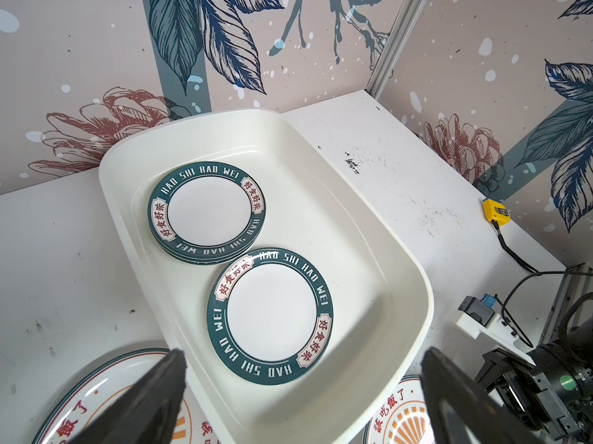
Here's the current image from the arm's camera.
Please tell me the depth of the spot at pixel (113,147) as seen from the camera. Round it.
36cm
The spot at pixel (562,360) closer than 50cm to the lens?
yes
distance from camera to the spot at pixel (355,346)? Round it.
38cm
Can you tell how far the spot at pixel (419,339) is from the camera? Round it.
31cm
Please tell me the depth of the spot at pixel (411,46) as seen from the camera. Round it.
70cm
